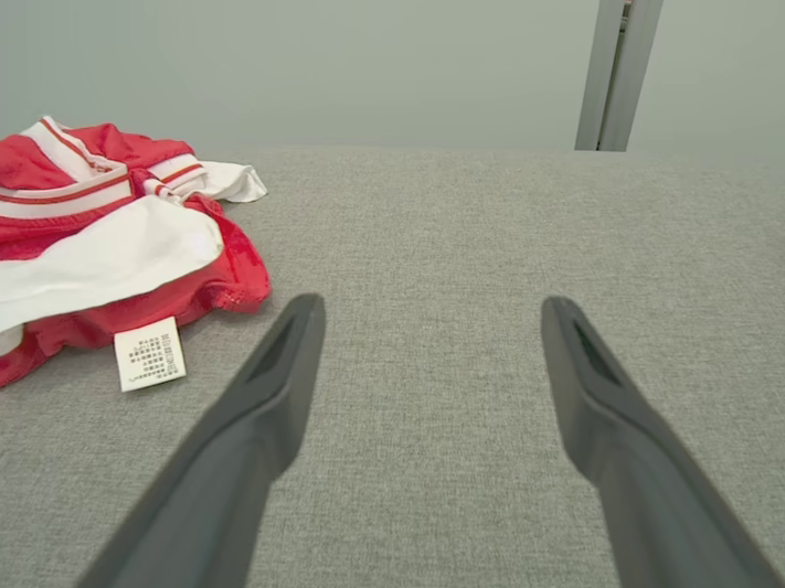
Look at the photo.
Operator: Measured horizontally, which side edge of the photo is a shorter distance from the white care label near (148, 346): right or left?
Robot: left
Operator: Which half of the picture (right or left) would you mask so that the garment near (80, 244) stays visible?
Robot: right
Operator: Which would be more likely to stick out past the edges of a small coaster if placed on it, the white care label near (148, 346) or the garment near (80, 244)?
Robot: the garment
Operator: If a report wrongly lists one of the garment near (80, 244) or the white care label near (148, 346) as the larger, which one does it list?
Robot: the white care label
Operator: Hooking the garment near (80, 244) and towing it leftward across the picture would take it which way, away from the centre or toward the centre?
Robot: away from the centre
